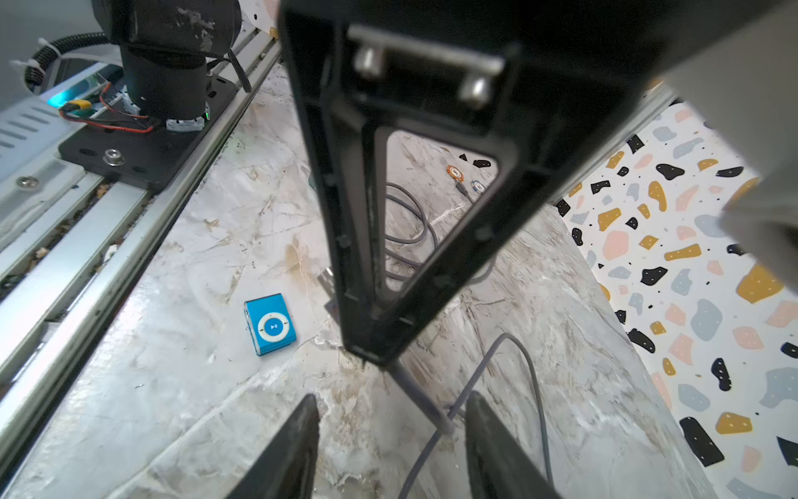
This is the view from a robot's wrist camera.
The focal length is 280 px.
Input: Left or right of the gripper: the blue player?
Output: left
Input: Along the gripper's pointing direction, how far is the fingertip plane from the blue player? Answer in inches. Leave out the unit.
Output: 4.2
